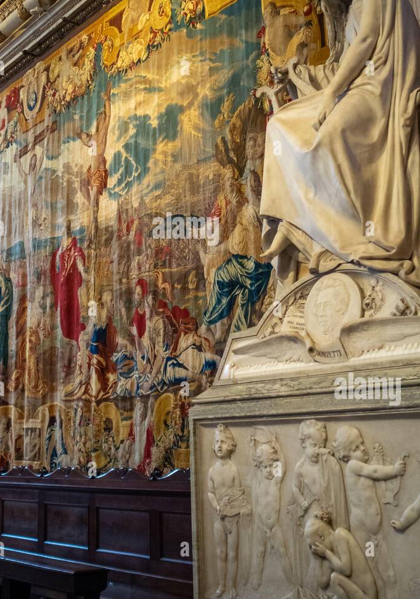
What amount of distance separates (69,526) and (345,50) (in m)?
5.21

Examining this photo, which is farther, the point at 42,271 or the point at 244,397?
the point at 42,271

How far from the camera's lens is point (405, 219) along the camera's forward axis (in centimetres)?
353

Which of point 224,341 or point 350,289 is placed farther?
point 224,341

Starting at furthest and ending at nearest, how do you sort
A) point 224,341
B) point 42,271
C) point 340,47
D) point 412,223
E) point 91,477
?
point 42,271, point 91,477, point 224,341, point 340,47, point 412,223

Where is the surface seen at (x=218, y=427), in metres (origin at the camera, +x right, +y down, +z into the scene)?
(0.04, 0.68, 3.97)

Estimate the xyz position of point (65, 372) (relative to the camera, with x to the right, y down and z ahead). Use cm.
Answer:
(-150, 76, 762)

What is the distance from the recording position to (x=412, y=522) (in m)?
3.05

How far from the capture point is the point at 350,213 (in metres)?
3.71

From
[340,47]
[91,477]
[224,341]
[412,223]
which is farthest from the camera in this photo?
[91,477]

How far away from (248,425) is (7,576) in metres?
1.73

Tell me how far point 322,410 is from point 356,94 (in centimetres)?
163

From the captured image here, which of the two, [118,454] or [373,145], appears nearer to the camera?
[373,145]

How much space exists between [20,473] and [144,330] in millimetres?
2562

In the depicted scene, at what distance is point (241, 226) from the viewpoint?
5.99m

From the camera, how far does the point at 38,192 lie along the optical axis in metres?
8.58

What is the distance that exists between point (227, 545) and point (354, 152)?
83.5 inches

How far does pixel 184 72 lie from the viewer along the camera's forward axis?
6.77 m

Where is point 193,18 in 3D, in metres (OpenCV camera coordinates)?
(-0.16, -2.64, 6.78)

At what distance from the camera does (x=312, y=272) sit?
3.89m

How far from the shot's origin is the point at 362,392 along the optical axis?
3.28 meters

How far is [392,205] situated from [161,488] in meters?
3.53

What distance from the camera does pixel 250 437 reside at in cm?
383
